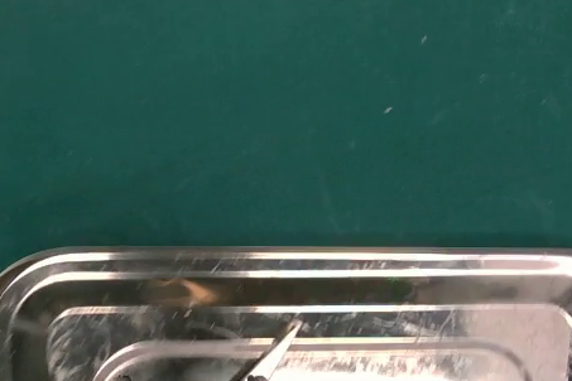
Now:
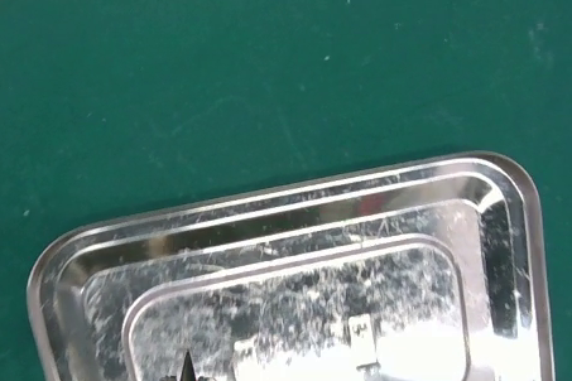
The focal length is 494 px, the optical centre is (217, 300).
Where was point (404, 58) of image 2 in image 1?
[492, 121]
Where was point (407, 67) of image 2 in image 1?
[494, 133]
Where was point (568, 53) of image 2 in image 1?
out of view
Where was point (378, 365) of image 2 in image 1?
out of view
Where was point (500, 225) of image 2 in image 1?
out of view
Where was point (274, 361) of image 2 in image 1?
out of view
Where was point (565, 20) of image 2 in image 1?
out of view
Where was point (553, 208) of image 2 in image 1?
out of view
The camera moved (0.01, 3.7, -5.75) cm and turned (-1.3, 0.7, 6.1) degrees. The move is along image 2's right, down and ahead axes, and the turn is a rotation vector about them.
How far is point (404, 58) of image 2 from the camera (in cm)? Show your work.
Same point in image 1: (492, 121)
Lens distortion: small
Without the rotation = (492, 121) rotated by (1.3, -0.7, -6.1) degrees = (465, 81)
Parallax in x = 465 - 404 = 61 px
Pixels from centre = 465 - 217 = 248 px
Depth = (focal length · move right - pixels from centre · move ahead) / parallax = (494 · 0.01 - 248 · (-5.75)) / 61 = (4.94 - (-1426)) / 61 = 1430.94 / 61 = 23.5 cm
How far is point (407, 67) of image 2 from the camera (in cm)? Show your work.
Same point in image 1: (494, 133)
Lens distortion: small
Without the rotation = (494, 133) rotated by (1.3, -0.7, -6.1) degrees = (469, 93)
Parallax in x = 469 - 407 = 62 px
Pixels from centre = 469 - 217 = 252 px
Depth = (focal length · move right - pixels from centre · move ahead) / parallax = (494 · 0.01 - 252 · (-5.75)) / 62 = (4.94 - (-1449)) / 62 = 1453.94 / 62 = 23.5 cm
